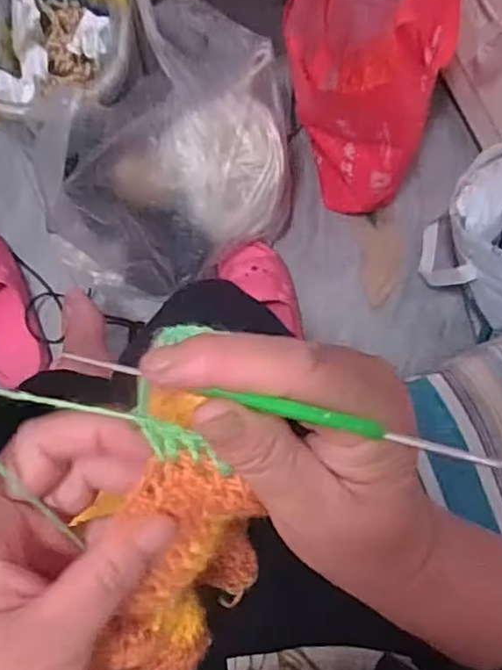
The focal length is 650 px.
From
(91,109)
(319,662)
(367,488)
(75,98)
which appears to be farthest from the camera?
(91,109)

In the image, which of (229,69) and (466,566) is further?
(229,69)

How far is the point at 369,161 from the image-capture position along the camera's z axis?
1005 millimetres

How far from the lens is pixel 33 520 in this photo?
8.89 inches

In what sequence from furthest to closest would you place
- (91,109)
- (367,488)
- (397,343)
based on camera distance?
(397,343) → (91,109) → (367,488)

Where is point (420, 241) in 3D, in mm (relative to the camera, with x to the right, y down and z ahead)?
(282, -151, 1124)

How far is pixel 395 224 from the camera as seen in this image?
114.6 centimetres

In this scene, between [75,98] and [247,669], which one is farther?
[75,98]

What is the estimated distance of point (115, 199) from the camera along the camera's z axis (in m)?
0.933

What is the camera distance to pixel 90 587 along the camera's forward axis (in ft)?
0.660

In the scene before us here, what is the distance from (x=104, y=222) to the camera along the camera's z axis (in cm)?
89.3

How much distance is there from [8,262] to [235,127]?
418 millimetres

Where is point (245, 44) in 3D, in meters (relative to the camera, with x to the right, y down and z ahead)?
(-0.010, -0.419, 1.019)

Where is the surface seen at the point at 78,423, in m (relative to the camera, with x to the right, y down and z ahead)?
(-0.061, 0.032, 0.225)

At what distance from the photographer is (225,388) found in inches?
7.32

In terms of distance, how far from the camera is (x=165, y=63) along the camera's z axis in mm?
926

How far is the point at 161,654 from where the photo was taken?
341 millimetres

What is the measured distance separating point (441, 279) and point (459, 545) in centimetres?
85.6

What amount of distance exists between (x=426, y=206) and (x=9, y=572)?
1.062 meters

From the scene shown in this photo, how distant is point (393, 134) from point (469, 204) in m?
0.146

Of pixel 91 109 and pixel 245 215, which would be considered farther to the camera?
pixel 245 215

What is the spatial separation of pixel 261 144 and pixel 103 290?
0.331 m
